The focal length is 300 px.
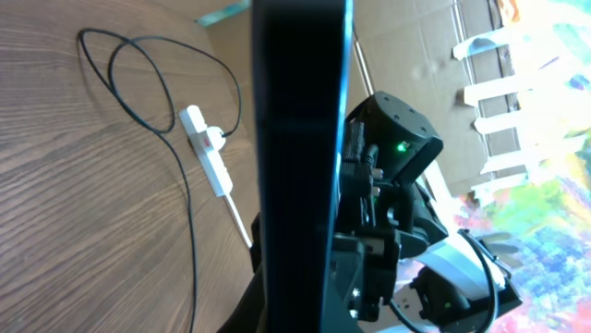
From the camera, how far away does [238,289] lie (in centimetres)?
64.0

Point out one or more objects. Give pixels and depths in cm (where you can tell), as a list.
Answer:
- socket strip [208, 154]: 64.8 cm
- black cable [192, 231]

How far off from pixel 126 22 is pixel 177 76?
0.491ft

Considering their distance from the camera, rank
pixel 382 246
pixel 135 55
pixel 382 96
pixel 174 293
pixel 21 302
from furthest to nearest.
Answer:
pixel 135 55, pixel 174 293, pixel 21 302, pixel 382 96, pixel 382 246

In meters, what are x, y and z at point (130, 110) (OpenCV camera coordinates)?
(-0.267, -0.091, 0.480)

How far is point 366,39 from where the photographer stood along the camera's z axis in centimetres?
92.9

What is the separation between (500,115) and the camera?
95.2 centimetres

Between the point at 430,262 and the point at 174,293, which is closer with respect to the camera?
the point at 430,262

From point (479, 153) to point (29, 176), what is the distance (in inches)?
44.21

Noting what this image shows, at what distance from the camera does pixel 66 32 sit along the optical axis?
1.332 feet

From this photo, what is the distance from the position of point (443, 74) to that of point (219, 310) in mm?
906

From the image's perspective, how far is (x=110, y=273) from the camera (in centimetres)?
35.5

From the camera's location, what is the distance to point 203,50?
896 mm

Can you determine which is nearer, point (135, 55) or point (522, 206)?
point (135, 55)

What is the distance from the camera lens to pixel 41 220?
29.9 cm

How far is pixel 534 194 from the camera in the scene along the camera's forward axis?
1015mm

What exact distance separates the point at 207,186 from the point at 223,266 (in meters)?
0.17

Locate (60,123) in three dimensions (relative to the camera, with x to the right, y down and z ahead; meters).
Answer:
(-0.282, -0.052, 0.355)
